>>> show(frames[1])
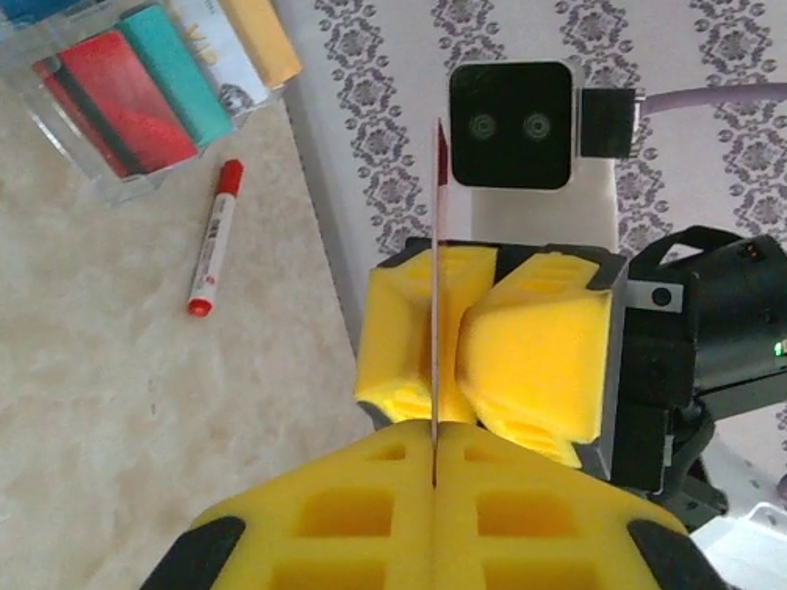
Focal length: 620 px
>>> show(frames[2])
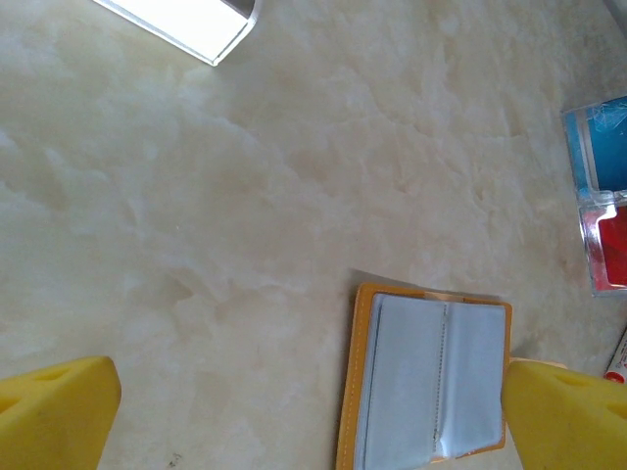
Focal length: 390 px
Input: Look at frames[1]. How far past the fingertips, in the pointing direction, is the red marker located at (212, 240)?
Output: 13.2 inches more.
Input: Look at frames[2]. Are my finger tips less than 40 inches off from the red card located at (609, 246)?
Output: yes
